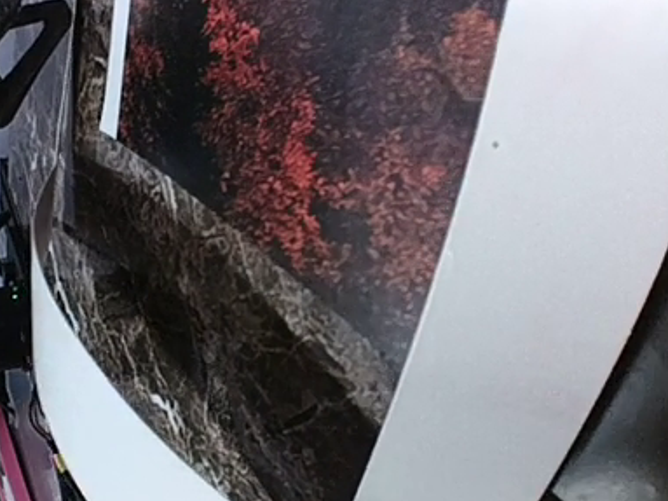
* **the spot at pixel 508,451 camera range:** 8.4 centimeters
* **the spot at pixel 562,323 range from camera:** 7.6 centimeters
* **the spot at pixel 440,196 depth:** 9.2 centimeters
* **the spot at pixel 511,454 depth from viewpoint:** 8.3 centimeters
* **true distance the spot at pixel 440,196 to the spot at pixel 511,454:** 4.1 centimeters
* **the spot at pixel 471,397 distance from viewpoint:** 8.9 centimeters
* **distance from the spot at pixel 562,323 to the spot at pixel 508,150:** 2.4 centimeters
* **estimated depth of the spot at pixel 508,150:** 8.0 centimeters
